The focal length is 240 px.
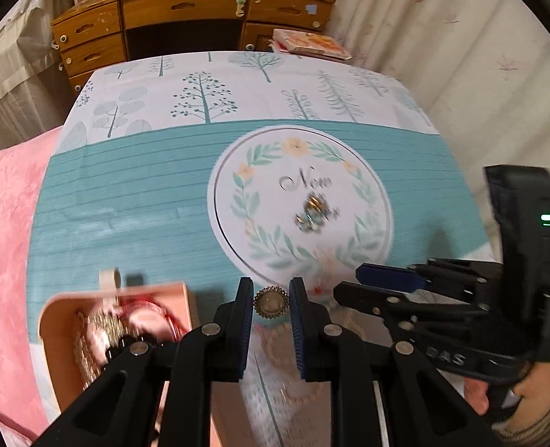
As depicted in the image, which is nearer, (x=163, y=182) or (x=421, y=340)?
(x=421, y=340)

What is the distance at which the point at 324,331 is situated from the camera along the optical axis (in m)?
0.078

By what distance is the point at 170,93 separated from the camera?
0.881ft

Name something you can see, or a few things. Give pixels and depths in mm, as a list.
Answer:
- round pearl brooch (270, 303): 127 mm
- teal striped bedspread (123, 195): 200 mm
- pink open box (123, 334): 131 mm

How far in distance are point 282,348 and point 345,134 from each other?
0.272 meters

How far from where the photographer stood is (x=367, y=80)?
39.3cm

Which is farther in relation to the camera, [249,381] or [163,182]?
[163,182]

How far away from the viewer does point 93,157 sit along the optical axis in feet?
0.683

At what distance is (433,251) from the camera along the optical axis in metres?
0.252

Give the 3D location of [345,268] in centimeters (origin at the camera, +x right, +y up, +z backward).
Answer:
(6.8, -4.3, -21.7)

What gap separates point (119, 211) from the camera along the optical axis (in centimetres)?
19.3

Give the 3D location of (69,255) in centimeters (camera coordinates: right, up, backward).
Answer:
(-20.1, -3.0, -16.3)

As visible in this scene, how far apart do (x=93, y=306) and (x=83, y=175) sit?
14.8 centimetres

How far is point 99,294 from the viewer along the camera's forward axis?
0.121 metres

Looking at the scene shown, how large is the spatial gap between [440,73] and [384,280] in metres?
0.563

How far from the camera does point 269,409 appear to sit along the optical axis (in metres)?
0.153

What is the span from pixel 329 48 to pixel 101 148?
786 millimetres

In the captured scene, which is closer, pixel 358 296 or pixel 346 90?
pixel 358 296
